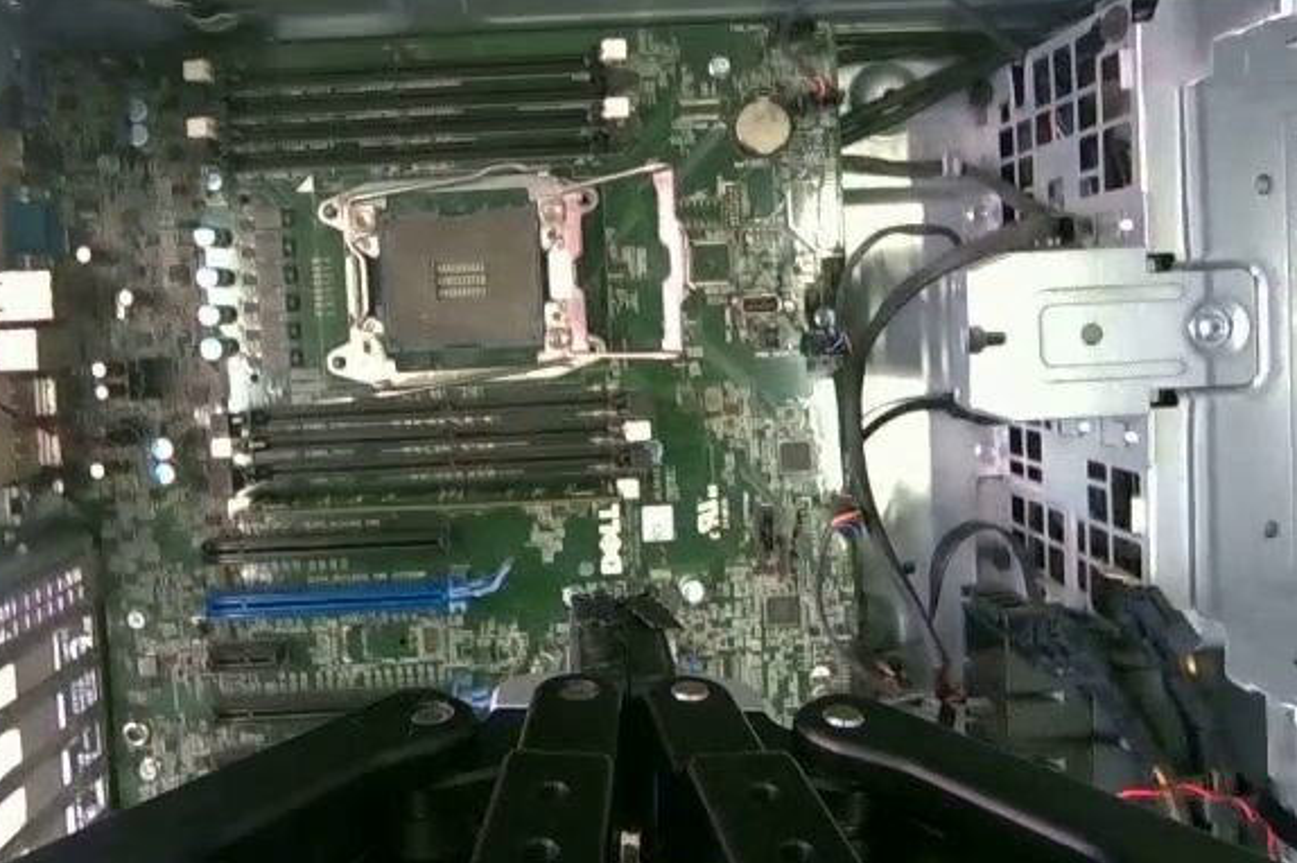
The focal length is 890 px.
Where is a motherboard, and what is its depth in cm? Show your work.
Position in the image: (457, 340)
Endpoints: (45, 436), (840, 329)
Apparent size = sqrt((840 - 45)^2 + (436 - 329)^2) = 802 px
Actual size ≈ 29.1 cm
Distance from the camera = focal length * actual size / apparent size = 890 * 29.1 / 802 = 32.3 cm
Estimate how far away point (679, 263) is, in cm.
27.3
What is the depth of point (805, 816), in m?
0.078
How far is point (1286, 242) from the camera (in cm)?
25.4
